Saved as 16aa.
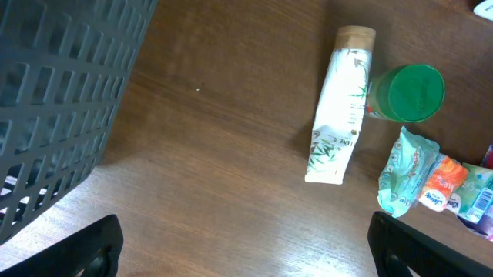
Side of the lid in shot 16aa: right.
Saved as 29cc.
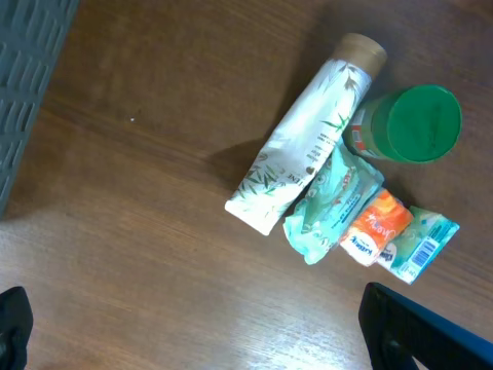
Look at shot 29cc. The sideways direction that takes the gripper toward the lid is right.
